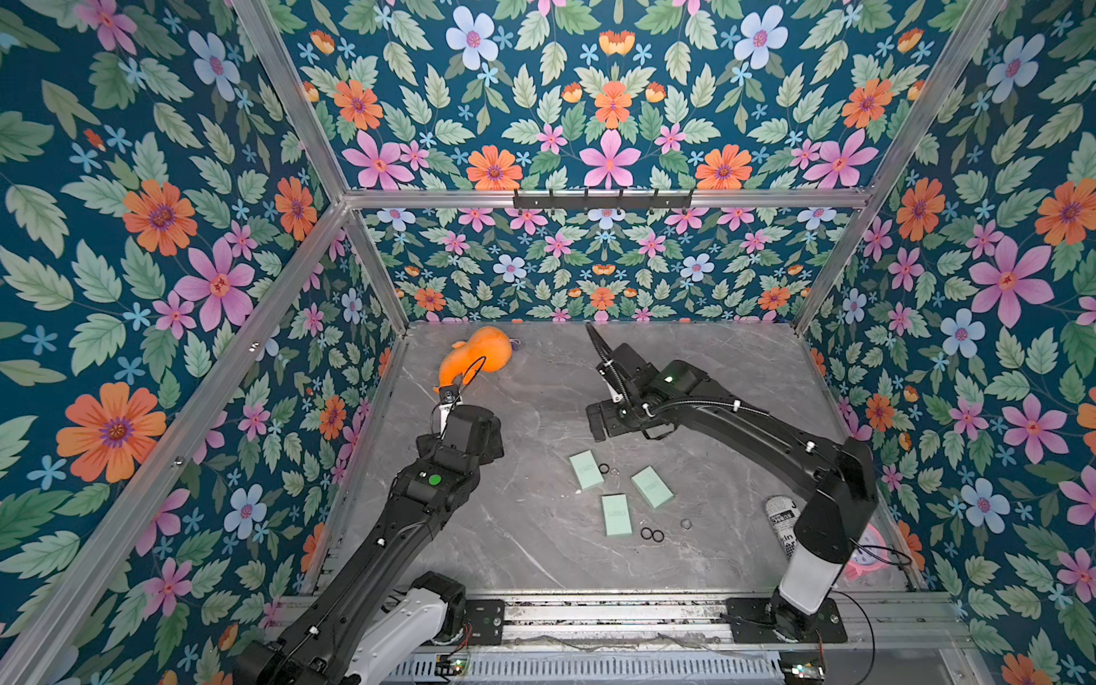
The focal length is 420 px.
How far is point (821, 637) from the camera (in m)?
0.732
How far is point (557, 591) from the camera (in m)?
0.804
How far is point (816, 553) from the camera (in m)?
0.497
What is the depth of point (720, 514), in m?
0.885
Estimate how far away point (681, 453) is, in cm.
97.2
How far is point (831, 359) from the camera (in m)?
1.133
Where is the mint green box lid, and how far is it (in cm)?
(616, 516), 85.6 cm
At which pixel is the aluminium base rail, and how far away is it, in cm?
(675, 626), 75.7 cm
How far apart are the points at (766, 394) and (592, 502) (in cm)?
53.4
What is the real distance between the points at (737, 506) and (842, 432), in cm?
38.5
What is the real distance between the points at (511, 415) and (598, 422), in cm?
36.8
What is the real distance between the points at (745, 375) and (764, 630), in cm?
58.8
